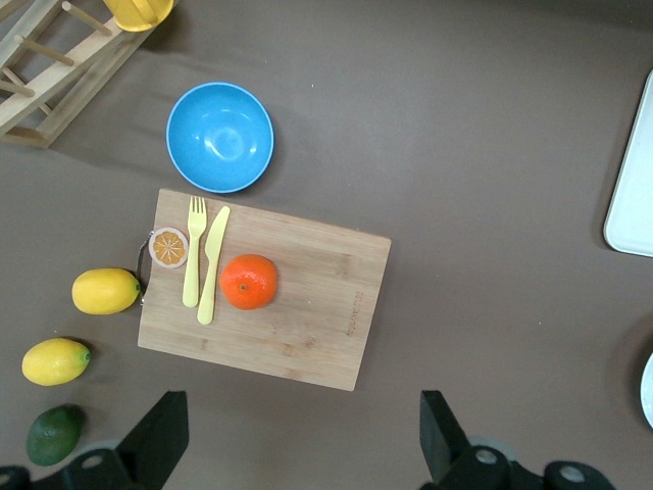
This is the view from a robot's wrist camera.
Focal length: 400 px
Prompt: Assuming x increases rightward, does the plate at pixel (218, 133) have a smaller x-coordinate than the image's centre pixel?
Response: yes

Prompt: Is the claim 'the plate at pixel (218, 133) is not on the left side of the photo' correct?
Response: no

